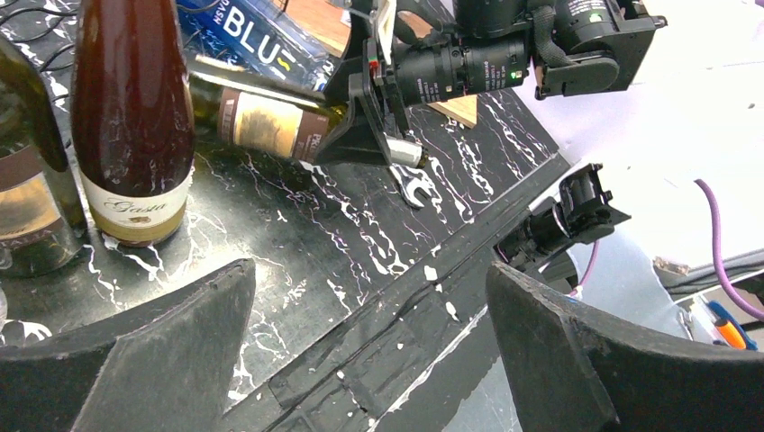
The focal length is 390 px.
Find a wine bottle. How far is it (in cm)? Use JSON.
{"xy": [268, 116], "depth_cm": 36.7}
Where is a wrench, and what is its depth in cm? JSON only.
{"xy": [412, 184], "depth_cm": 54.1}
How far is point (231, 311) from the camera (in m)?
0.126
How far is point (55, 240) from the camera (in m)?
0.279
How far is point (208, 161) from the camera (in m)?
0.422
